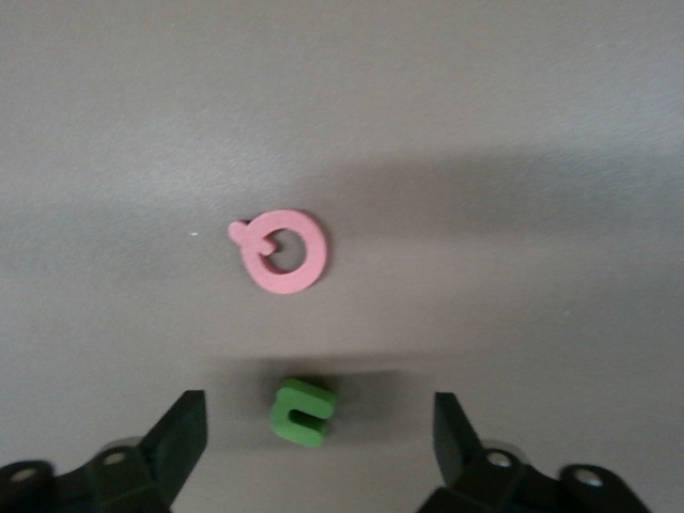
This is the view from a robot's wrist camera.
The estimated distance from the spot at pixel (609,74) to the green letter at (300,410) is 0.172 m.
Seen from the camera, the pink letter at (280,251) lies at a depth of 0.166 m.
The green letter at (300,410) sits 0.171 m from the camera.
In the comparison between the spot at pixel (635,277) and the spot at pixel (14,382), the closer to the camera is the spot at pixel (635,277).
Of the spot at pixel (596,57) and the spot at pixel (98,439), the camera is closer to the spot at pixel (596,57).
